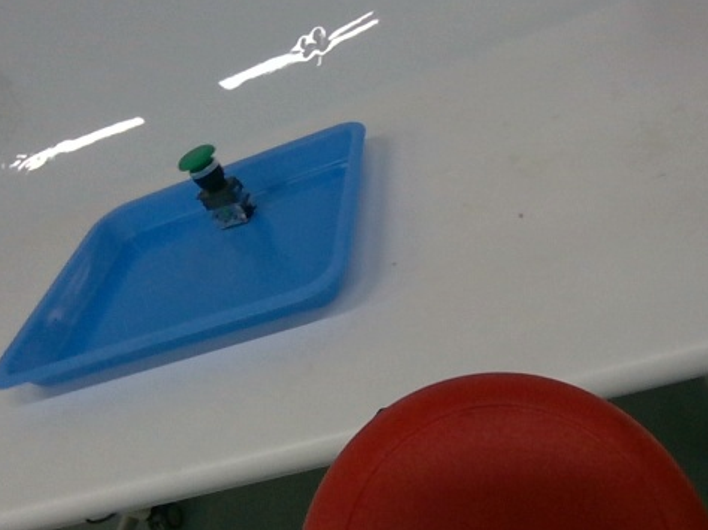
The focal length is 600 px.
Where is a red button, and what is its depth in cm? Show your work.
Pixel: (513, 515)
Endpoints: (309, 507), (704, 507)
Size in pixels = 704 − 309 = 395 px
Actual size ≈ 4.5 cm
Depth = focal length × actual size ÷ size in pixels = 600 × 4.5 ÷ 395 = 6.8 cm
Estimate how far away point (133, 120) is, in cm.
78.8
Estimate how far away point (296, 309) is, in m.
0.442
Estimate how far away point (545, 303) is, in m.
0.376
